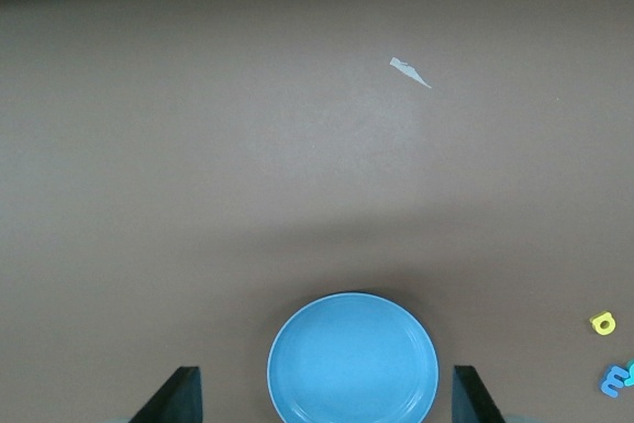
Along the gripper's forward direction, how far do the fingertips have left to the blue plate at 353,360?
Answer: 33.8 cm
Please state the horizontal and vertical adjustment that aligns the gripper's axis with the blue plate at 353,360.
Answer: right: 0.8 cm, then down: 14.5 cm
